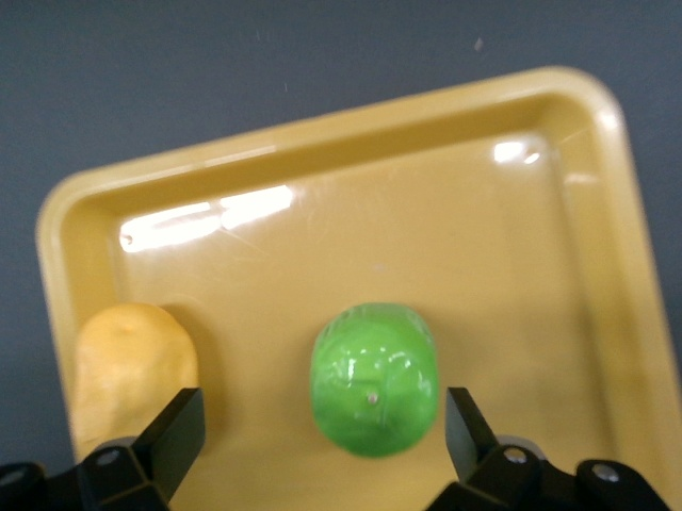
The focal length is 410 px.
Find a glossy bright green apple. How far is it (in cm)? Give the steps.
Position in the image: (375, 379)
Edges: (310, 380), (438, 380)
Size in the image = 438 - 310 = 128 px
Real size ~ 6.0 cm
Distance = focal length * real size / size in the image = 410 * 6.0 / 128 = 19.2 cm
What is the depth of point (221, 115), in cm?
25.8
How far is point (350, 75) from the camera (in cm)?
25.3
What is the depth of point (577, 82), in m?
0.22
